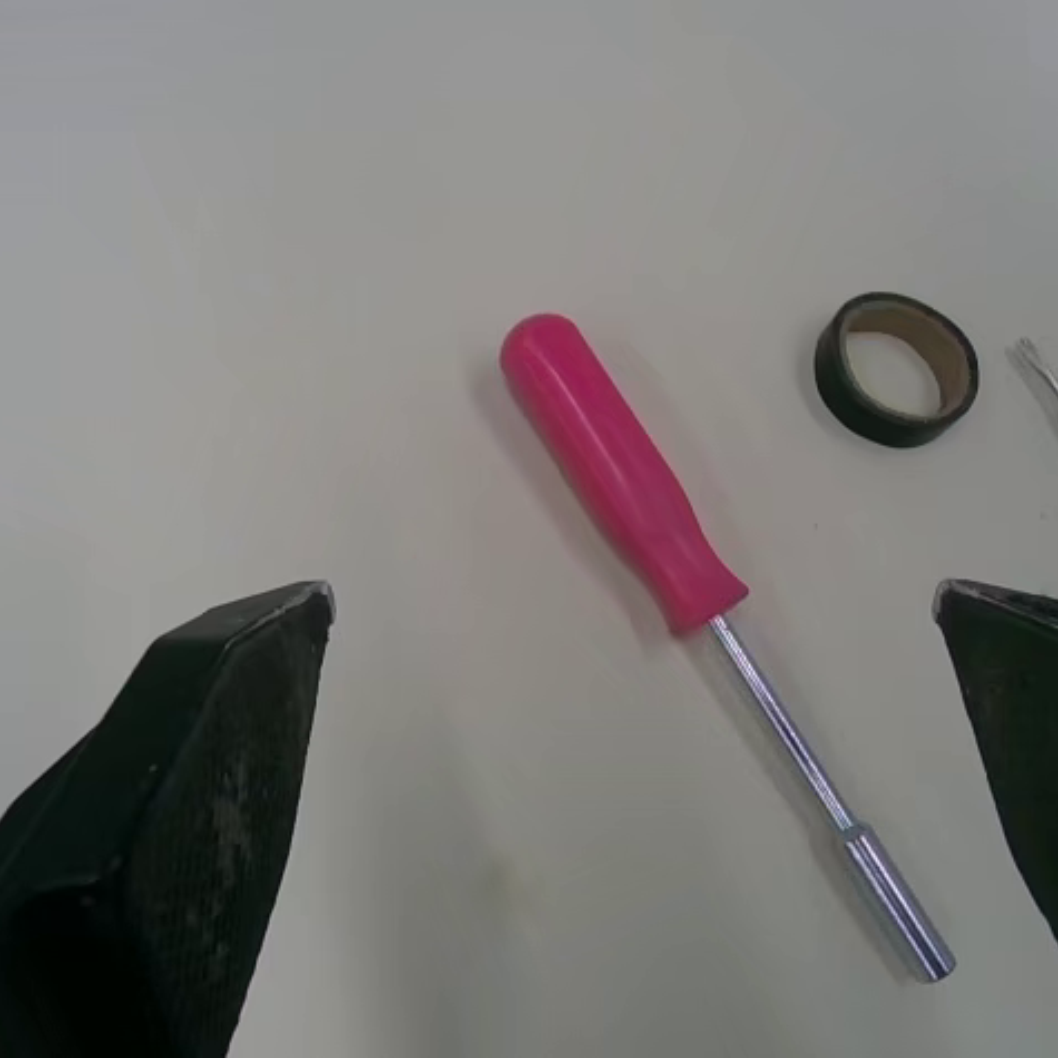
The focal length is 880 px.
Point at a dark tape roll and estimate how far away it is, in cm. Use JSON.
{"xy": [874, 312], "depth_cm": 24.4}
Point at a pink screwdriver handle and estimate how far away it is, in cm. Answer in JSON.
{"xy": [620, 477], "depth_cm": 20.3}
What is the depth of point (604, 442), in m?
0.21
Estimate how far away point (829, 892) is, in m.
0.19
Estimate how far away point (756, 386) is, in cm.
24.2
